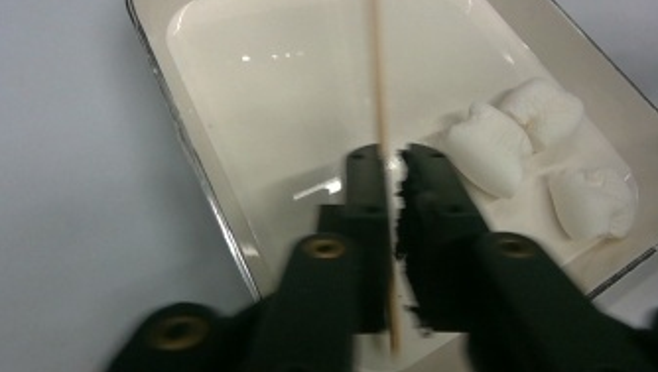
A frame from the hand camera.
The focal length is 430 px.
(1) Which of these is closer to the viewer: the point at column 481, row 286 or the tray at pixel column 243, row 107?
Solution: the point at column 481, row 286
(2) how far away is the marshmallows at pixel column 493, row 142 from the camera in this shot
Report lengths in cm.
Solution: around 12.2 cm
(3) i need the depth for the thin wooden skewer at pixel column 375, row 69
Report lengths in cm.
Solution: around 14.9 cm
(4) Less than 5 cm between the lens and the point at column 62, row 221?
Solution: no
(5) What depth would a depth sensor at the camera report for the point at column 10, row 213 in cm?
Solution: around 10.6 cm
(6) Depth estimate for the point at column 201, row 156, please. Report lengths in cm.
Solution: around 11.5 cm
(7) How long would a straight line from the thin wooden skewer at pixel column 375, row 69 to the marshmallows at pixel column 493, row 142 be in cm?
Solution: around 5.1 cm
